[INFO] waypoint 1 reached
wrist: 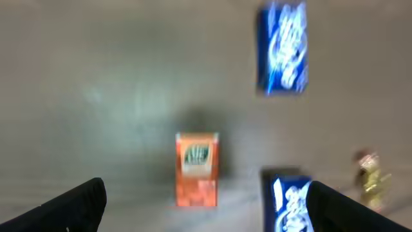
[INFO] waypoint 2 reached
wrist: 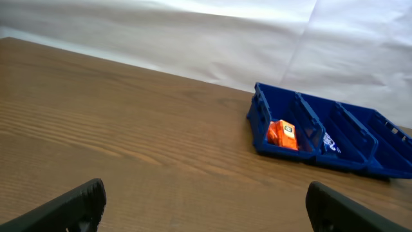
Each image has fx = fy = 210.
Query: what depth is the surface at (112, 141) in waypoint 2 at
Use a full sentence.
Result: The surface at (112, 141) in waypoint 2 has a depth from the camera of 342 millimetres.
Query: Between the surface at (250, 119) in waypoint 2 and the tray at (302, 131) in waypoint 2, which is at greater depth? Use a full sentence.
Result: Seen from the camera, of the surface at (250, 119) in waypoint 2 and the tray at (302, 131) in waypoint 2 the further one is the surface at (250, 119) in waypoint 2.
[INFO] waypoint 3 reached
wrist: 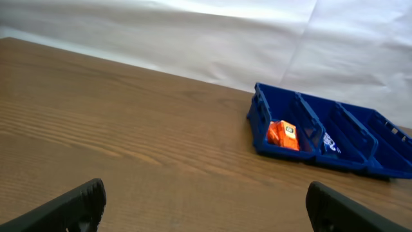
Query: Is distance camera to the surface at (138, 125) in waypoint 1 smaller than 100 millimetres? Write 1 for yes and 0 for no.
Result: 0
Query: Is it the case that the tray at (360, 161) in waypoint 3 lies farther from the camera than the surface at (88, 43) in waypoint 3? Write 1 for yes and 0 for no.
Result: 0
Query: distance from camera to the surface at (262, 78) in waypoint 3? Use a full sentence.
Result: From the lens, the surface at (262, 78) in waypoint 3 is about 589 millimetres away.
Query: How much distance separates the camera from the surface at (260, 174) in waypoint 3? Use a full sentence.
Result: From the lens, the surface at (260, 174) in waypoint 3 is about 349 millimetres away.
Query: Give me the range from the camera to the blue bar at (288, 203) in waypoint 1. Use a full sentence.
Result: The depth of the blue bar at (288, 203) in waypoint 1 is 202 millimetres.
